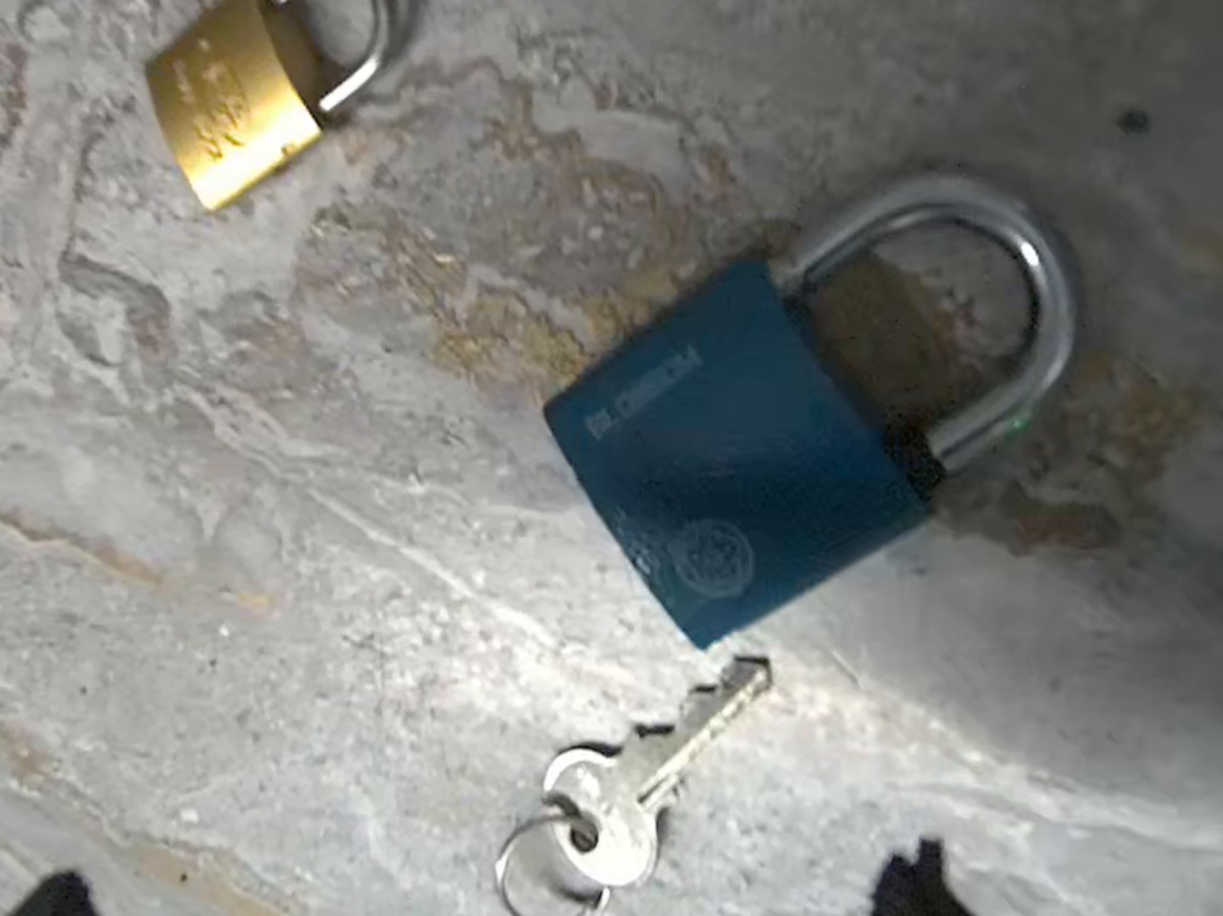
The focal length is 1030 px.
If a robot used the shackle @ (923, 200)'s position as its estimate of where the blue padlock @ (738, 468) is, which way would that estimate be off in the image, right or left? right
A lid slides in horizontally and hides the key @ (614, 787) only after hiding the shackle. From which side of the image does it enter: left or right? right
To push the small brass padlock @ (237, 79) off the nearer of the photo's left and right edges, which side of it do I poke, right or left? right
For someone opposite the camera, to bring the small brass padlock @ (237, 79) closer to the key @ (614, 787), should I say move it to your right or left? left
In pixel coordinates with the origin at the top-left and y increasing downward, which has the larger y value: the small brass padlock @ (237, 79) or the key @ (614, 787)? the key
